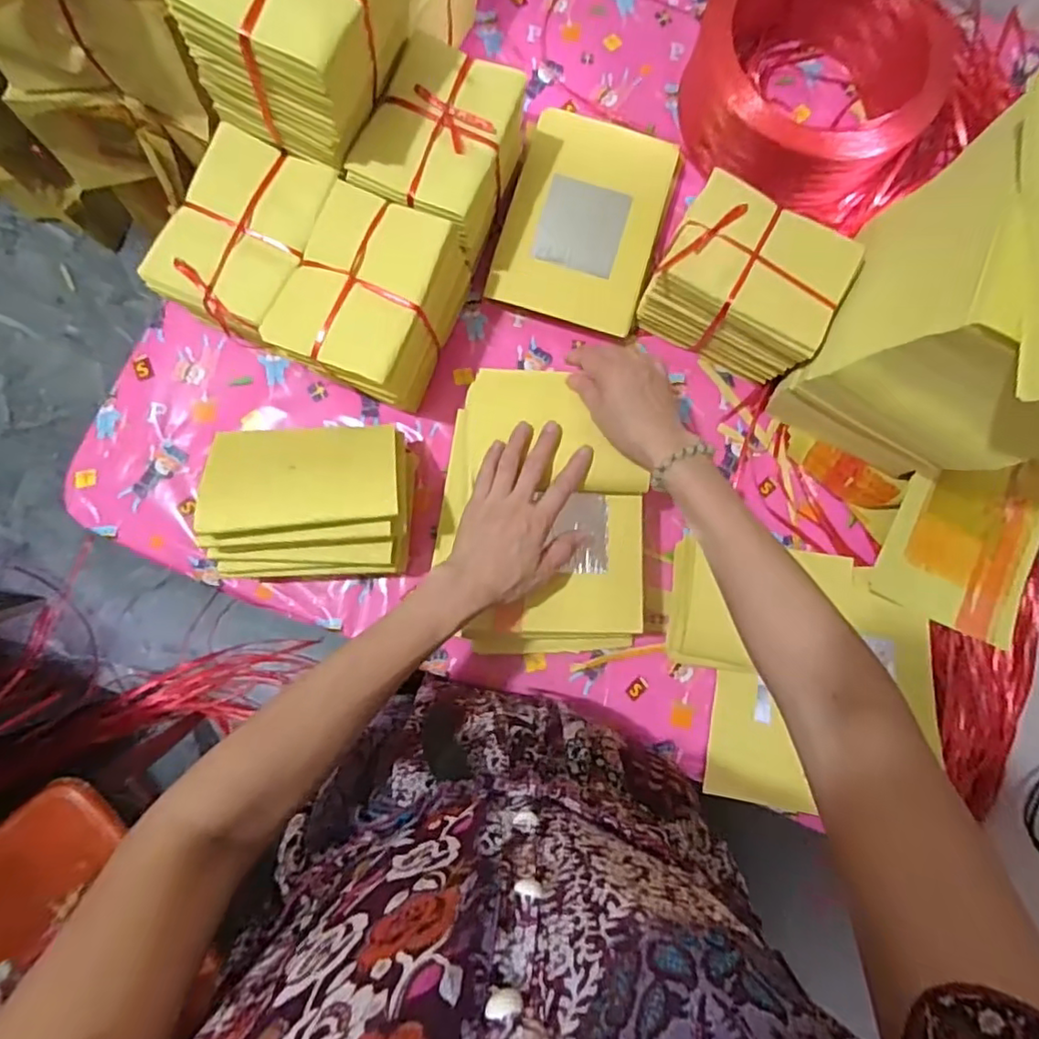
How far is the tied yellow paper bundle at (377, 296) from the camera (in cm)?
60.7
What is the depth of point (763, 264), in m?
0.575
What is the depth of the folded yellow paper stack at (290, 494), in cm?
57.6
